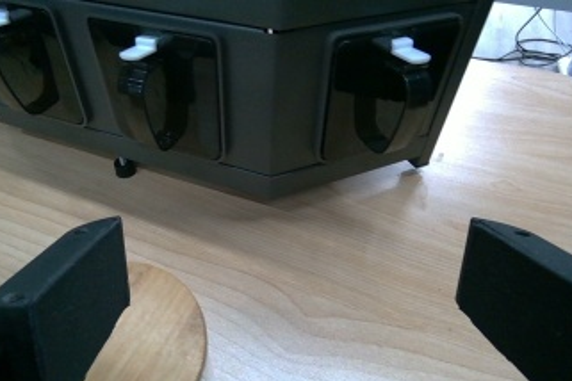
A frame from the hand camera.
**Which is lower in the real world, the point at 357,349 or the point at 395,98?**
the point at 357,349

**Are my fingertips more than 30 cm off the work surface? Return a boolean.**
false

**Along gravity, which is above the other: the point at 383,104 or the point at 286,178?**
the point at 383,104

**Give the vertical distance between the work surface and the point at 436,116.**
5.5 cm

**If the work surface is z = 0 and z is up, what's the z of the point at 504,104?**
0.0 cm

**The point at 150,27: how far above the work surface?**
12.3 cm

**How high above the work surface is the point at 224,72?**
10.6 cm

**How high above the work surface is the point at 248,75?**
10.7 cm

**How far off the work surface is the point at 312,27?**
13.0 cm

